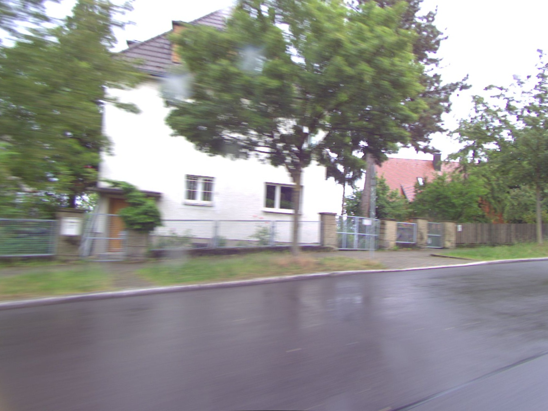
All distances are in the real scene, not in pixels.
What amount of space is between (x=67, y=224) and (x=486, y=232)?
19.0m

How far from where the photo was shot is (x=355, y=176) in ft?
75.1

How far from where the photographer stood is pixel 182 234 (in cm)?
1230

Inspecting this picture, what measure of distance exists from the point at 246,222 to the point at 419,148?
10.2m

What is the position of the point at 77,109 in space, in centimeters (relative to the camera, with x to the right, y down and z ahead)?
(-418, -196, 720)

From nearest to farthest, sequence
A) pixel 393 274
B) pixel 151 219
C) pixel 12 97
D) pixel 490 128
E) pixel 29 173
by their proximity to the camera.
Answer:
1. pixel 12 97
2. pixel 393 274
3. pixel 151 219
4. pixel 29 173
5. pixel 490 128

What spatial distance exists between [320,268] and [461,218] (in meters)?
13.4

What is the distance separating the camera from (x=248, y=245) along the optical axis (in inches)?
487

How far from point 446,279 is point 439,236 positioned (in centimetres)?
207

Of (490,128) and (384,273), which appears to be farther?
(490,128)

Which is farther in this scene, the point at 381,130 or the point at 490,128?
the point at 490,128

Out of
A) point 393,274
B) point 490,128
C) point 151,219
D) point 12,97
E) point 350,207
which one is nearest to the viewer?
point 12,97

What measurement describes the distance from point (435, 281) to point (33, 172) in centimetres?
1834

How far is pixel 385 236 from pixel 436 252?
8.33ft

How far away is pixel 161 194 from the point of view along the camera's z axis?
14.0 m

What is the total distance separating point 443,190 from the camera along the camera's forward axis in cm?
1677

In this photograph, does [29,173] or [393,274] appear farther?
[29,173]

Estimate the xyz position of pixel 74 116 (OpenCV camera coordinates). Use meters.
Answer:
(-3.73, -1.61, 6.34)

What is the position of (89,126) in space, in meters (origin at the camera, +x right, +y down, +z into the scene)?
(-3.60, -1.49, 6.62)

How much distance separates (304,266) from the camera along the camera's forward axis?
8579 mm

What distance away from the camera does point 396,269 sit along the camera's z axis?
943 cm

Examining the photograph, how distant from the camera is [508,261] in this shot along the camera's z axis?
11.2 meters

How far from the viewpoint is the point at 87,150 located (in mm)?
14669
